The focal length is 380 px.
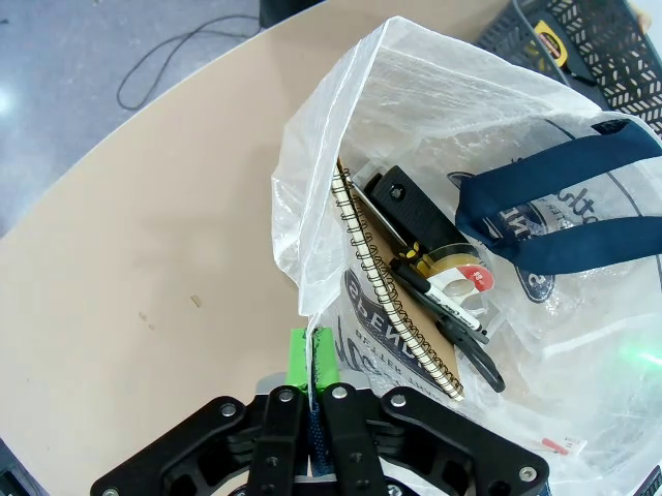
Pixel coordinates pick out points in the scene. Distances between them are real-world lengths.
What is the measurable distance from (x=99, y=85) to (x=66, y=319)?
1141 mm

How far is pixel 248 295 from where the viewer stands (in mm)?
345

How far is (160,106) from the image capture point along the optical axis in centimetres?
31.9

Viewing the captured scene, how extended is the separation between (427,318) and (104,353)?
1.030ft

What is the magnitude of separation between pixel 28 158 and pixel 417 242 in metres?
1.454

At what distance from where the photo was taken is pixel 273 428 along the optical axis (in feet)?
0.292

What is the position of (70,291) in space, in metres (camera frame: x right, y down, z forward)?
(-0.265, 0.040, 0.317)

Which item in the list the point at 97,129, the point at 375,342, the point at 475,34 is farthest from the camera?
the point at 97,129

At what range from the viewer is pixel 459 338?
287 millimetres

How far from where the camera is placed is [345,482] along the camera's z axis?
69mm

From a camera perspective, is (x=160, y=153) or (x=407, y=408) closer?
(x=407, y=408)

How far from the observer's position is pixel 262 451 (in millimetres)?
80

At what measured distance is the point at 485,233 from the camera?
0.270 m

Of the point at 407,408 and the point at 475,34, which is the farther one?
the point at 475,34

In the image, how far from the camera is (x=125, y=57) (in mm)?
1069

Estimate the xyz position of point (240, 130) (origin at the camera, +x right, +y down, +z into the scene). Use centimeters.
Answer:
(-8.5, -11.5, 33.3)

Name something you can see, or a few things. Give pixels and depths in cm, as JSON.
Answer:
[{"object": "tan spiral notebook", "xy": [397, 309], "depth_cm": 20.0}, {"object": "red-labelled tape roll", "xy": [462, 276], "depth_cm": 27.1}]

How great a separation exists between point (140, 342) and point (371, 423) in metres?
0.312
